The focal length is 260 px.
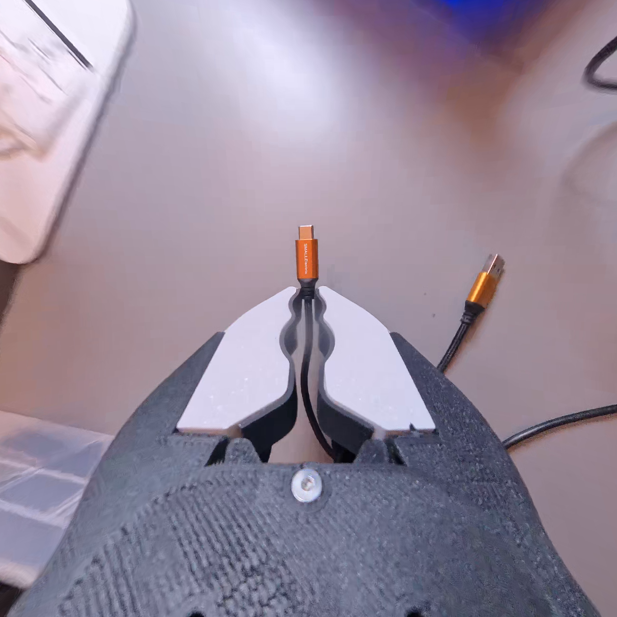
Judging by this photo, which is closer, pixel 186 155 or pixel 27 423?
pixel 186 155

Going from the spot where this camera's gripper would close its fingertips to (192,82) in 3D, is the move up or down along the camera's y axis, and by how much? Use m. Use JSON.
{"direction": "up", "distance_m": 0.150}

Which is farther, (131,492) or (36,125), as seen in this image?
(36,125)

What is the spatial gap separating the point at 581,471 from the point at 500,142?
7.81 inches

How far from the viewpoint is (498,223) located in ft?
0.506

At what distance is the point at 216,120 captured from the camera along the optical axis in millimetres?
181

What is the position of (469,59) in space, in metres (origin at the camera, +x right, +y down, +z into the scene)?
(0.094, -0.146, 0.152)

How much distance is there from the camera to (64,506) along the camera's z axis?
0.408 ft

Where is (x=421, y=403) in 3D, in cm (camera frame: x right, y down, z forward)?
(3.1, 2.6, 7.0)

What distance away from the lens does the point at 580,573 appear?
0.153 m

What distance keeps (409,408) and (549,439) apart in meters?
0.153

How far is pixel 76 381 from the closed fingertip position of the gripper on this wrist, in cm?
21.4

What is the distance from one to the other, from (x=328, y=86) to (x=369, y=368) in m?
0.184

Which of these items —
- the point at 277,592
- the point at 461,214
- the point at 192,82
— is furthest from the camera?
the point at 192,82

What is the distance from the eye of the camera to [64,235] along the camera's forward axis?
0.208 meters

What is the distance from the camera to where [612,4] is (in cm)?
13.9

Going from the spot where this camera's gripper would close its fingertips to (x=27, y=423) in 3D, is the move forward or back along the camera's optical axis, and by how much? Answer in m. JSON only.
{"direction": "forward", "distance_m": 0.068}

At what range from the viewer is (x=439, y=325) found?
163mm

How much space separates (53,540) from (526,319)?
0.258 meters

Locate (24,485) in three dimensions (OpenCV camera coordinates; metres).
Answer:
(-0.149, 0.093, 0.136)

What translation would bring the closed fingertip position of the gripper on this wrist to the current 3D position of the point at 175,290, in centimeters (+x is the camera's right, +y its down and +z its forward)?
(-9.9, -0.5, 5.0)

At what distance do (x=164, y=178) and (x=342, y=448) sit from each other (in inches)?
9.08

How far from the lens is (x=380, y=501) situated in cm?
4.8

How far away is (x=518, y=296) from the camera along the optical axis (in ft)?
0.506

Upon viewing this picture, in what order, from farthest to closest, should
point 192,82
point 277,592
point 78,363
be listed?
1. point 78,363
2. point 192,82
3. point 277,592

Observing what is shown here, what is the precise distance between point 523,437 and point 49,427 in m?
0.339

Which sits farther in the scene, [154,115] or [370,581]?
[154,115]
